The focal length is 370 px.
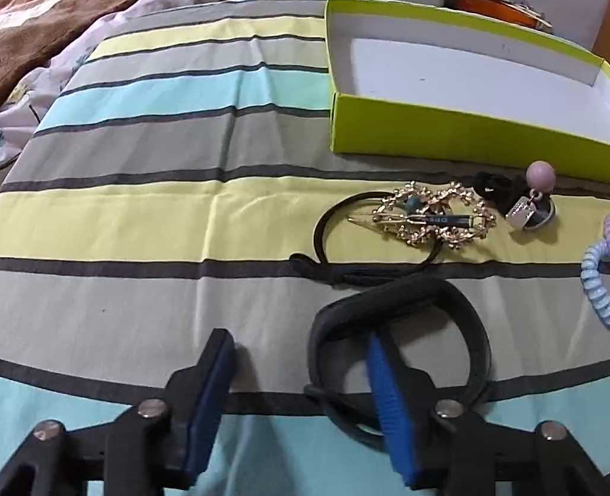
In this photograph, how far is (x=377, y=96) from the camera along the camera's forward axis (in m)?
0.204

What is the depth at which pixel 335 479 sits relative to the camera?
100 millimetres

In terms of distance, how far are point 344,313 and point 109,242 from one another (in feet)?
0.352

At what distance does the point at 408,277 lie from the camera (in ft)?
0.418

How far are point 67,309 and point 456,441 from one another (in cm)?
14.7

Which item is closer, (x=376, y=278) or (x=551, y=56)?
(x=376, y=278)

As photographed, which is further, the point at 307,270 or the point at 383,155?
the point at 383,155

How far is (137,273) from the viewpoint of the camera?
139 millimetres

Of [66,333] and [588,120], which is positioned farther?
[588,120]

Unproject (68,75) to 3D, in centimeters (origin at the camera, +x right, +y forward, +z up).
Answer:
(-31.3, 37.1, 22.8)

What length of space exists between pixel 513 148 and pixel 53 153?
0.265 m

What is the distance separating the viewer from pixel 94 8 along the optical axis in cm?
50.3

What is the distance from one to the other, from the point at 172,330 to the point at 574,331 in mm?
168

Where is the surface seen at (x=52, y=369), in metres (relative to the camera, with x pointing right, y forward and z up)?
(-0.100, 0.115, -0.049)

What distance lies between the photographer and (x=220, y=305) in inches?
5.22

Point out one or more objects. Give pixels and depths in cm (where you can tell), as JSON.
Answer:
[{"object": "gold hair clip", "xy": [431, 217], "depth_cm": 13.6}, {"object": "black wristband", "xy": [398, 346]}]

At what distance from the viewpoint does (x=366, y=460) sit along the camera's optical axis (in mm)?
103

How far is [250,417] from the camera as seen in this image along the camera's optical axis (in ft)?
0.364
